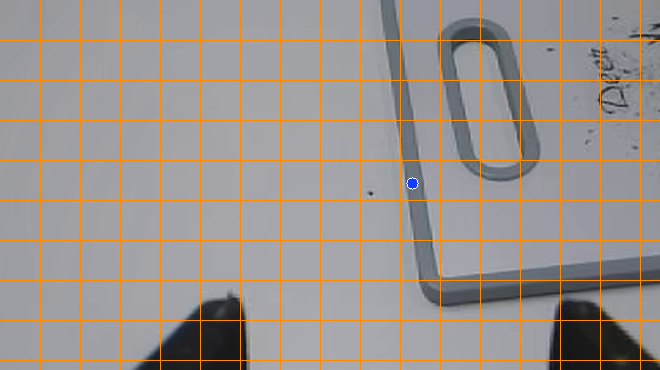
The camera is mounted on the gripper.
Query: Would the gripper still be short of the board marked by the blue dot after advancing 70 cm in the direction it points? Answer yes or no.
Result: no
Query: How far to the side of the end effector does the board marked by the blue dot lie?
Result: 1.1 cm to the right
